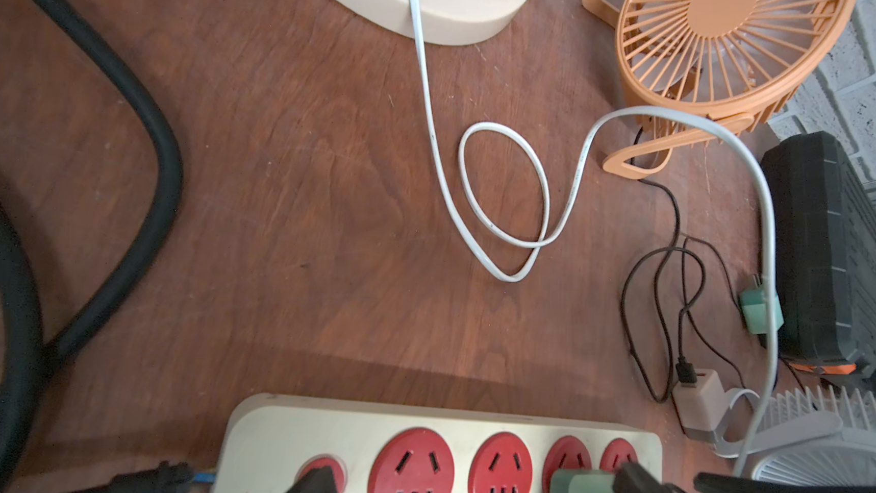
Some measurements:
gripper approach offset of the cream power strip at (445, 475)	0.03 metres
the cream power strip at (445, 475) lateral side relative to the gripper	Left
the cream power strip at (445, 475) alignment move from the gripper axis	Left 0.01 metres; down 0.04 metres
